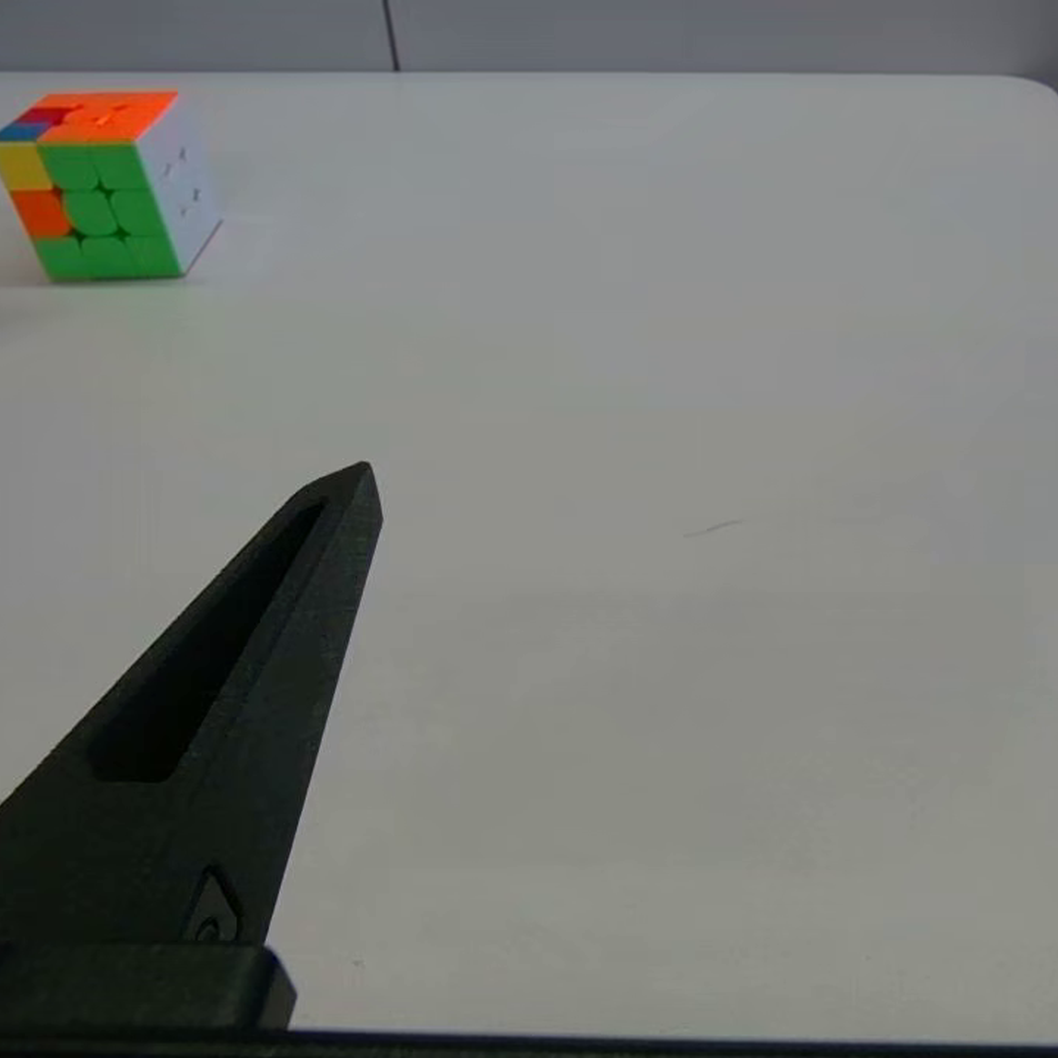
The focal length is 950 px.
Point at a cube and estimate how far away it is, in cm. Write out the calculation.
Location: (96, 156)
Endpoints: (101, 93), (106, 278)
Apparent size = sqrt((106 - 101)**2 + (278 - 93)**2) = 185 px
Real size ~ 7.4 cm
Depth = focal length * real size / apparent size = 950 * 7.4 / 185 = 38.0 cm
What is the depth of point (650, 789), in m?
0.26
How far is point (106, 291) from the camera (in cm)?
40.4
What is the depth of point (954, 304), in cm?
39.9
